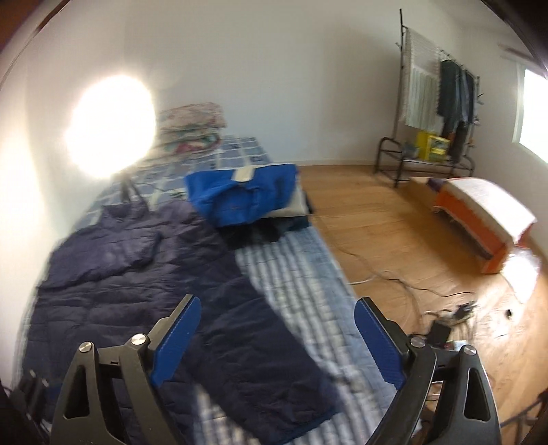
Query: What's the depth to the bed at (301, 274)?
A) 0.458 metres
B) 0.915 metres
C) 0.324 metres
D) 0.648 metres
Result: A) 0.458 metres
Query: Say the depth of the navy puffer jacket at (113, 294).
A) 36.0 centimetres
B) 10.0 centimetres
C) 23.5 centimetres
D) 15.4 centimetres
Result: A) 36.0 centimetres
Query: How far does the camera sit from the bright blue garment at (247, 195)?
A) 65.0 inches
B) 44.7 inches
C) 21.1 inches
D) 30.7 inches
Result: C) 21.1 inches
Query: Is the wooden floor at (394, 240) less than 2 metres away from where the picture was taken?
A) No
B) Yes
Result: B) Yes
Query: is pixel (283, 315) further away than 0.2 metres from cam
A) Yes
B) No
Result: A) Yes
